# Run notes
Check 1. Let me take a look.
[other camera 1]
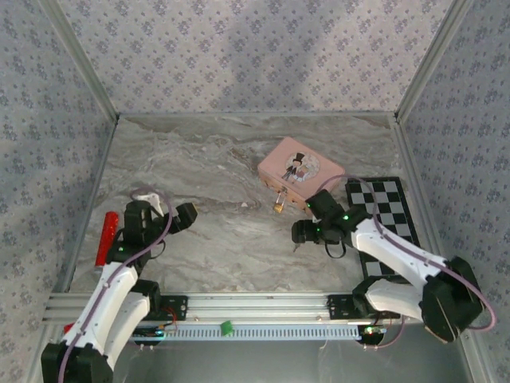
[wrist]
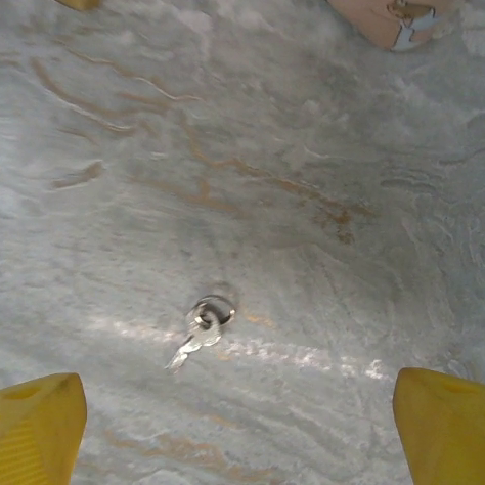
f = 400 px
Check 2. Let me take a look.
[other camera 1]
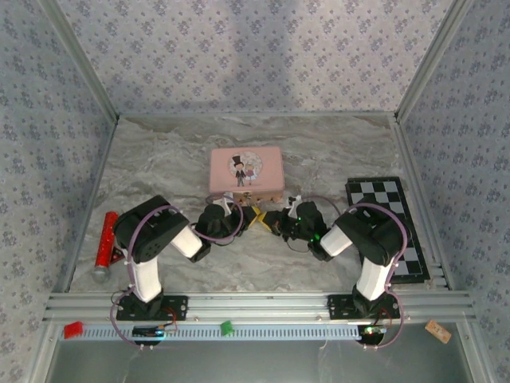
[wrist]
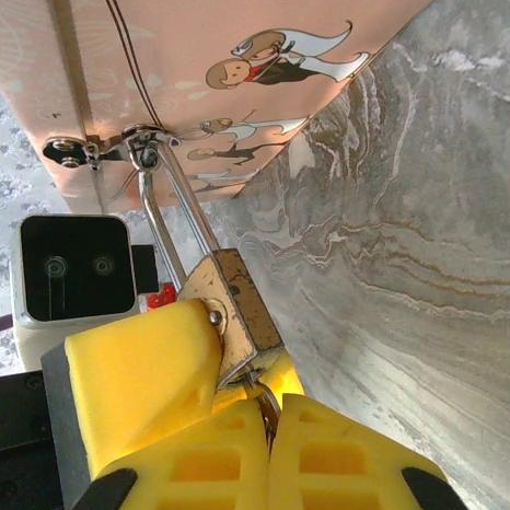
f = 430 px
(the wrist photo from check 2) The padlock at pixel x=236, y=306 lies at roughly 9 centimeters from the camera.
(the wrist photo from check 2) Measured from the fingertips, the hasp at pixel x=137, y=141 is 8 centimeters away.
